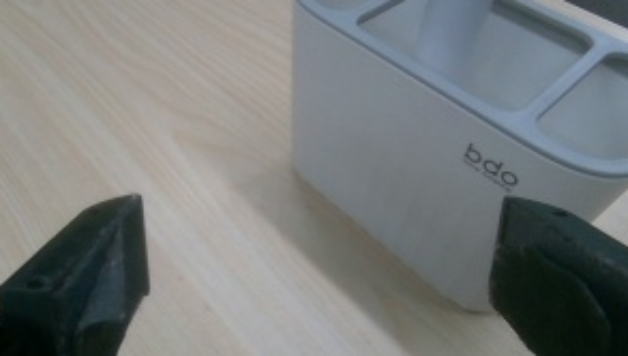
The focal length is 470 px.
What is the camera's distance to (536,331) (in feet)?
0.288

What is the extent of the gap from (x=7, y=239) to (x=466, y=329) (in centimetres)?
24.1

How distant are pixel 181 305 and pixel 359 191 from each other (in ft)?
0.343

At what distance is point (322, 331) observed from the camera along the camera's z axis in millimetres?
221

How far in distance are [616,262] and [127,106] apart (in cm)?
29.4

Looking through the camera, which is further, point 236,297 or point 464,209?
point 236,297

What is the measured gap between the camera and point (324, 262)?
0.244 meters

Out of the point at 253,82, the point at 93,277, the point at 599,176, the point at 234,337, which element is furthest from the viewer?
the point at 253,82

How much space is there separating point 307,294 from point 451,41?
0.133m

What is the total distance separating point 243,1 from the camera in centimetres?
39.5

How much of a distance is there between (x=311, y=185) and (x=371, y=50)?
109 mm

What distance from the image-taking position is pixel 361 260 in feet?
0.810

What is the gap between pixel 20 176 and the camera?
0.262 meters

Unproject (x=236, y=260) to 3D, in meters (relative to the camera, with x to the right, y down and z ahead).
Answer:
(-0.041, 0.043, 0.240)

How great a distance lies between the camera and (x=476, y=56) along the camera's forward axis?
231 millimetres

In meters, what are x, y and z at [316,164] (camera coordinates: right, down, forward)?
(0.001, -0.007, 0.254)

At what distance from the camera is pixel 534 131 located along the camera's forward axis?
153 millimetres

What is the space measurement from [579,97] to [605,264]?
145 millimetres

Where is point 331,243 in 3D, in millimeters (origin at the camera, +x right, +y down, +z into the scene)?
(9, 35, 252)

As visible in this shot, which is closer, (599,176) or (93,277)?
(93,277)

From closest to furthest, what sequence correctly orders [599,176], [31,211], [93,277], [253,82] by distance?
[93,277], [599,176], [31,211], [253,82]

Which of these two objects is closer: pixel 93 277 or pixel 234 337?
pixel 93 277

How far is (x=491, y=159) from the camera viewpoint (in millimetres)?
164
